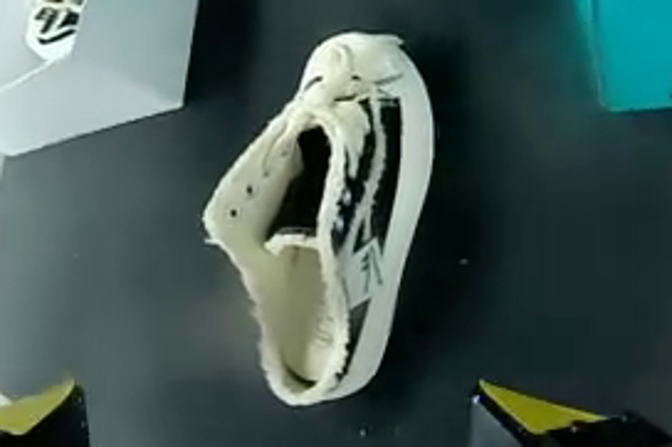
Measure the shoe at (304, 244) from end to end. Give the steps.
True size ≈ 24.2 cm
Opposite edges: (269, 383), (357, 36)
Size in pixels = √((357 − 269)² + (383 − 36)²) = 358 px
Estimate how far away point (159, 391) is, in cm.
45.5
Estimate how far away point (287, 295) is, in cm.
34.7
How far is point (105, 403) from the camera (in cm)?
49.6
